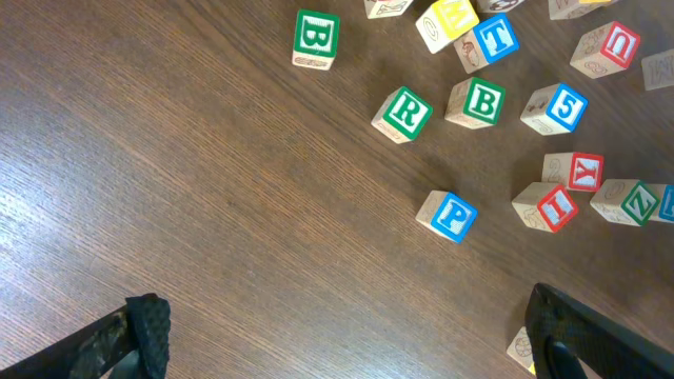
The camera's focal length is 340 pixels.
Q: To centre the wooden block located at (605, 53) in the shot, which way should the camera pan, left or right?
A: right
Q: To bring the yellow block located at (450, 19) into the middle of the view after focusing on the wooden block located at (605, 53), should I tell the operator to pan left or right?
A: left
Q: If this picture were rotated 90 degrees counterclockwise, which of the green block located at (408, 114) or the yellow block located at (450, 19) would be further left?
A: the yellow block
